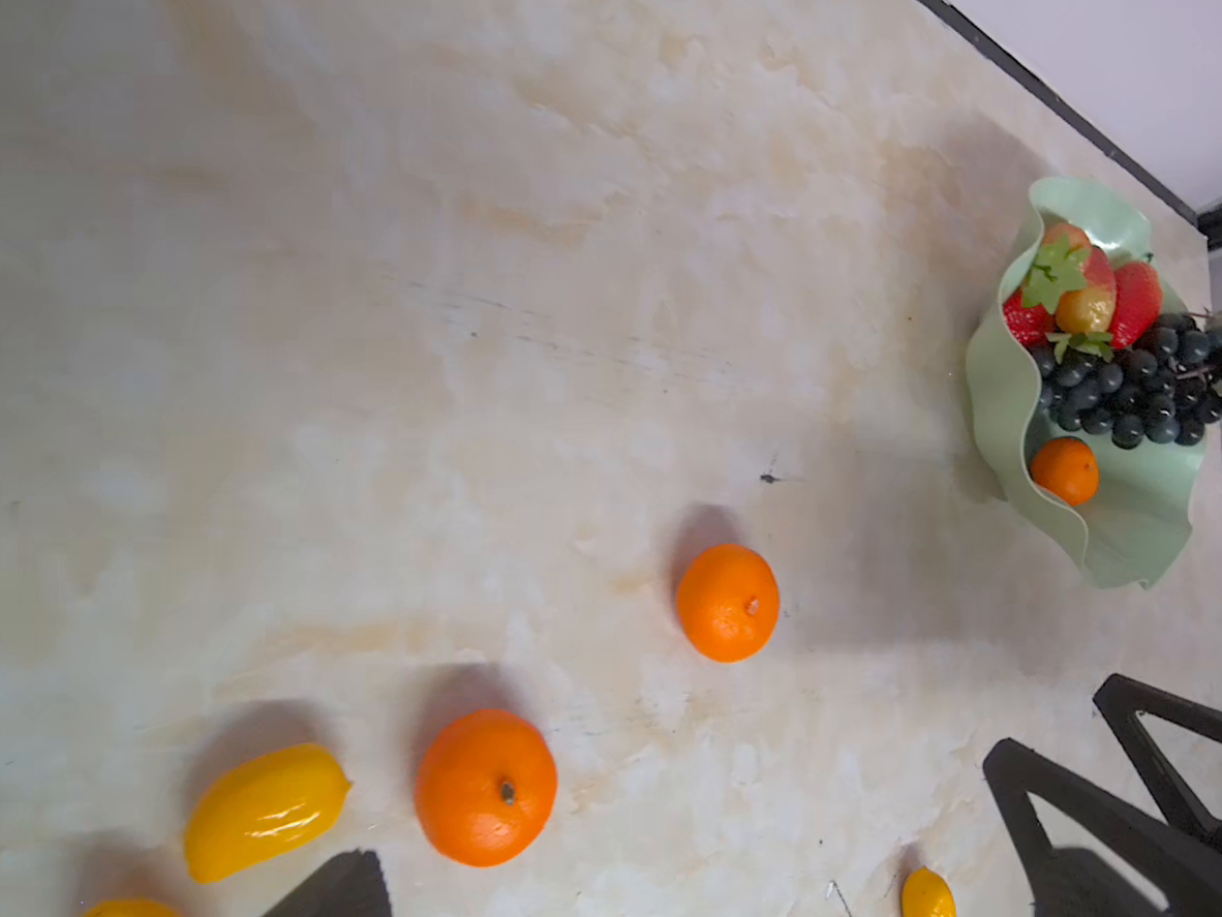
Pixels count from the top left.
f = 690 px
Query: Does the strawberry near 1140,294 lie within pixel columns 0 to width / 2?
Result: no
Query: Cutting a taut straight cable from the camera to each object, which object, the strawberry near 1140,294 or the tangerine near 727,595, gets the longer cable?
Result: the strawberry
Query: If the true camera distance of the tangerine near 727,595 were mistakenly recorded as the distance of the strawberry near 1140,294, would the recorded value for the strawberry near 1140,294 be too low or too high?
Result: too low
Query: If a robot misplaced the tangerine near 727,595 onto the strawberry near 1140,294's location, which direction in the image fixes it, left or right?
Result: left
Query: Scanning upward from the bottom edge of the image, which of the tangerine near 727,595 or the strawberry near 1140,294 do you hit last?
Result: the strawberry
